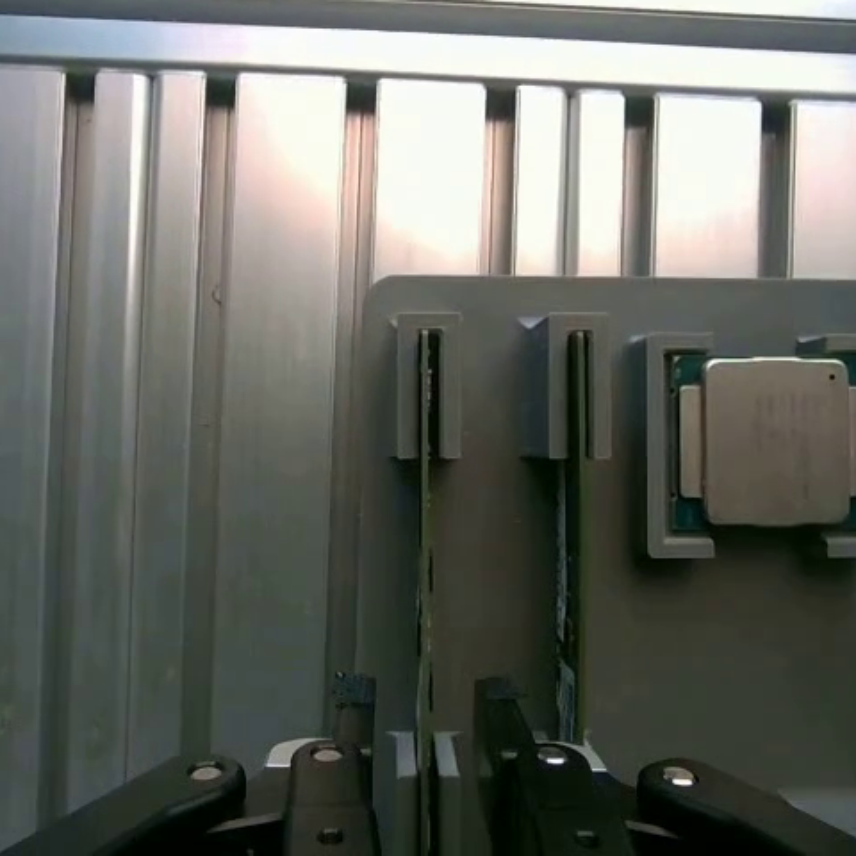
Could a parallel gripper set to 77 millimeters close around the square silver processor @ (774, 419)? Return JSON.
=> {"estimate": true}
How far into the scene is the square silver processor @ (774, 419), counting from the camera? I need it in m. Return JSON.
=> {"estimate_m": 0.177}
